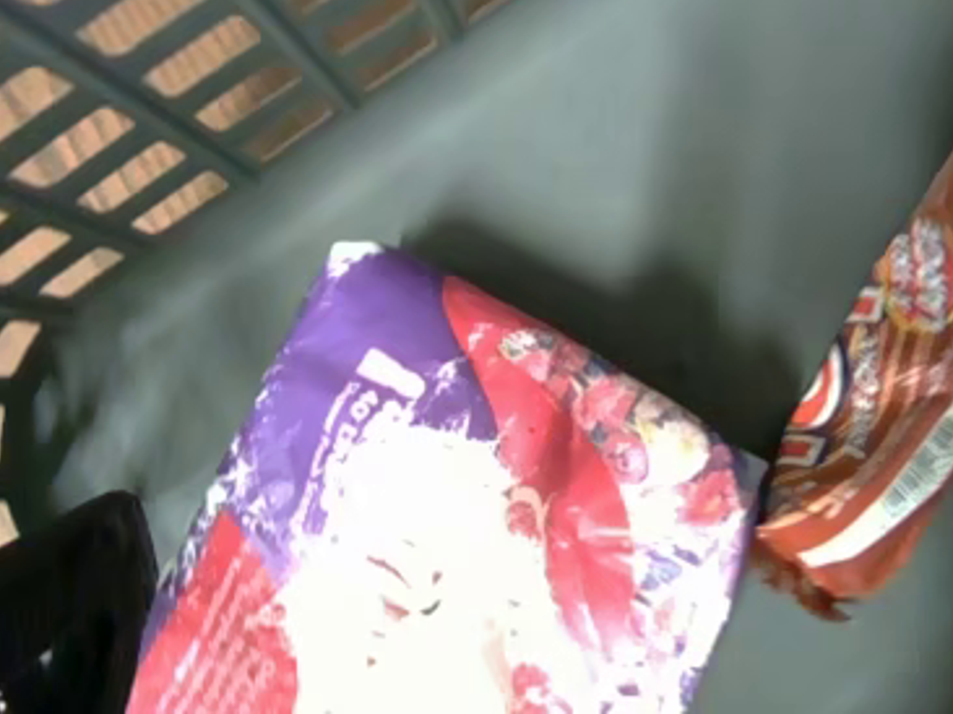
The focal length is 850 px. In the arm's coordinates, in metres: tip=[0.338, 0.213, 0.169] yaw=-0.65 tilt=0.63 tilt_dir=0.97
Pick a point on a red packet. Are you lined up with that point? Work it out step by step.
Red packet: at (946, 389)
Going straight down, the gripper lands at: (569, 469)
Gap right in the image ≈ 0.097 m
Gap up in the image ≈ 0.017 m
Image right, in the arm's axes = (cos(yaw), sin(yaw)) = (cos(-0.65), sin(-0.65)) = (0.796, -0.605)
Image up, in the arm's axes = (-sin(yaw), cos(yaw)) = (0.605, 0.796)
Move = gap right · image right + gap up · image up = 0.097 · (0.796, -0.605) + 0.017 · (0.605, 0.796) = (0.087, -0.045) m
Target = tip + move = (0.338, 0.213) + (0.087, -0.045) = (0.425, 0.168) m
Length of the move = √(0.087² + (-0.045)²) = 0.098 m
Lined up (within 0.02 m)? 0.098 ≥ 0.02, so no
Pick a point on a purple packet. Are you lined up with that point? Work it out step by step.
Purple packet: at (449, 519)
Going straight down, the gripper lands at: (569, 469)
Gap right in the image ≈ -0.026 m
Gap up in the image ≈ -0.011 m
Image right, in the arm's axes = (cos(yaw), sin(yaw)) = (cos(-0.65), sin(-0.65)) = (0.796, -0.605)
Image up, in the arm's axes = (-sin(yaw), cos(yaw)) = (0.605, 0.796)
Move = gap right · image right + gap up · image up = -0.026 · (0.796, -0.605) + (-0.011) · (0.605, 0.796) = (-0.027, 0.007) m
Target = tip + move = (0.338, 0.213) + (-0.027, 0.007) = (0.311, 0.220) m
Length of the move = √((-0.027)² + 0.007²) = 0.028 m
Lined up (within 0.02 m)? 0.028 ≥ 0.02, so no
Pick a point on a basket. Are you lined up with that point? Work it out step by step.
Basket: at (238, 61)
Going straight down, the gripper lands at: (569, 469)
Gap right in the image ≈ -0.079 m
Gap up in the image ≈ 0.093 m
Image right, in the arm's axes = (cos(yaw), sin(yaw)) = (cos(-0.65), sin(-0.65)) = (0.796, -0.605)
Image up, in the arm's axes = (-sin(yaw), cos(yaw)) = (0.605, 0.796)
Move = gap right · image right + gap up · image up = -0.079 · (0.796, -0.605) + 0.093 · (0.605, 0.796) = (-0.007, 0.122) m
Target = tip + move = (0.338, 0.213) + (-0.007, 0.122) = (0.331, 0.335) m
Length of the move = √((-0.007)² + 0.122²) = 0.122 m
Lined up (within 0.02 m)? 0.122 ≥ 0.02, so no
